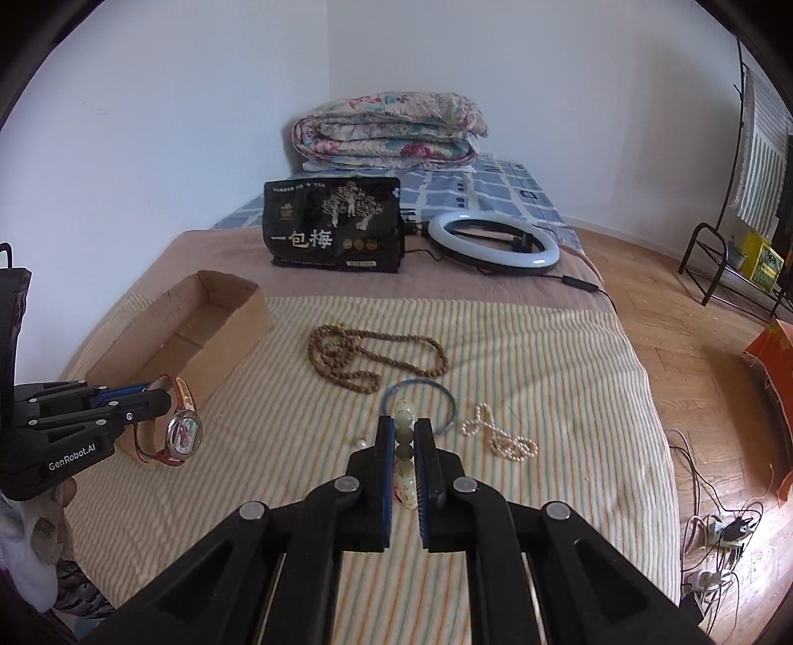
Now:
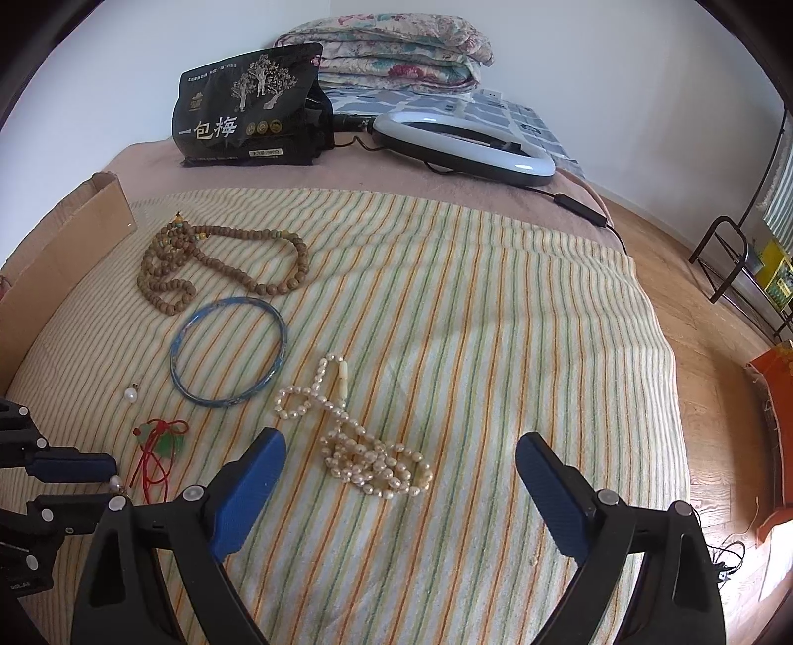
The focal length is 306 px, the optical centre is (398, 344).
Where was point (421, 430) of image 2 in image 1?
[527, 430]
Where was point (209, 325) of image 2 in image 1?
[402, 397]
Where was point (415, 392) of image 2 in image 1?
[520, 414]
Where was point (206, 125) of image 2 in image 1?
[301, 235]
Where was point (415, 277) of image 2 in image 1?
[503, 357]
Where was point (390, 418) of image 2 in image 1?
[513, 427]
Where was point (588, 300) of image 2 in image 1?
[590, 352]
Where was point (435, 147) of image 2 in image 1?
[482, 257]
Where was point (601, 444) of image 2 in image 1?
[606, 425]
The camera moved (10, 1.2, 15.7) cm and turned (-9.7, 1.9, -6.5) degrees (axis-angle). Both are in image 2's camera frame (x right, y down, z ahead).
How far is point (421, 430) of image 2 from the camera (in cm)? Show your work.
Same point in image 1: (527, 430)
Lens distortion: too large to triangulate
Estimated depth ≈ 13.0 cm
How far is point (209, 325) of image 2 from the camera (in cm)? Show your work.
Same point in image 1: (402, 397)
Lens distortion: too large to triangulate
Estimated depth ≈ 15.1 cm
